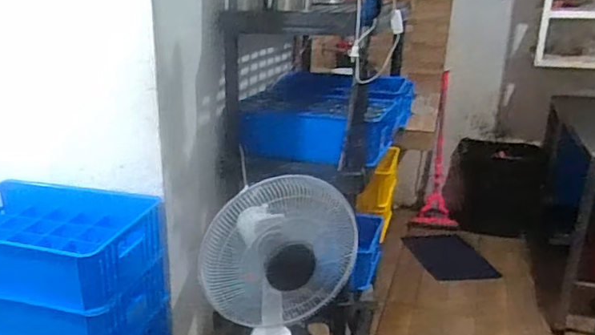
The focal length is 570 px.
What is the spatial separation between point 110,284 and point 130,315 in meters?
0.123

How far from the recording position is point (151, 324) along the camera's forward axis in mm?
1395

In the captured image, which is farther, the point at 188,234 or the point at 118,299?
the point at 188,234

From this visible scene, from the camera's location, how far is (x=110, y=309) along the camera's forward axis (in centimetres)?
119.5

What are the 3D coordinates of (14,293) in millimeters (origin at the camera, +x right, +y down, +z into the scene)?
(-644, 286, 1211)

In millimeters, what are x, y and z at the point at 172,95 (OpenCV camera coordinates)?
(-316, -179, 1412)

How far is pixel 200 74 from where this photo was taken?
1662 millimetres

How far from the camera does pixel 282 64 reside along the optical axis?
2.525 metres

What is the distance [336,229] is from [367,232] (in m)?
0.752

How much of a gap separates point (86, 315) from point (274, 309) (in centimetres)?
65.8

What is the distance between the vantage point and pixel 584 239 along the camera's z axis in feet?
8.784

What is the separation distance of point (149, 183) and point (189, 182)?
6.58 inches

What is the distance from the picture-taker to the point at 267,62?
234.9 centimetres

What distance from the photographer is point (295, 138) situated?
1.783 metres

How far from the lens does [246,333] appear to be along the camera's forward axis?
168.5 cm

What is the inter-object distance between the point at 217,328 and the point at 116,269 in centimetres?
65.6

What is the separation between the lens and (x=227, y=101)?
1.808 metres

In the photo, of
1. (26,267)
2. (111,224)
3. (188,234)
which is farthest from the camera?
(188,234)

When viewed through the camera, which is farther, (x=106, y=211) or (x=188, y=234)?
(x=188, y=234)

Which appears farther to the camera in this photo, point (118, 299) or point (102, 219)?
point (102, 219)

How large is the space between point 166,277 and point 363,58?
0.788 metres

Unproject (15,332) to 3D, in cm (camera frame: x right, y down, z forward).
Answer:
(-65.9, 38.4, 123.7)

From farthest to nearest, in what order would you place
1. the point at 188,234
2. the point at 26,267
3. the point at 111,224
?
1. the point at 188,234
2. the point at 111,224
3. the point at 26,267
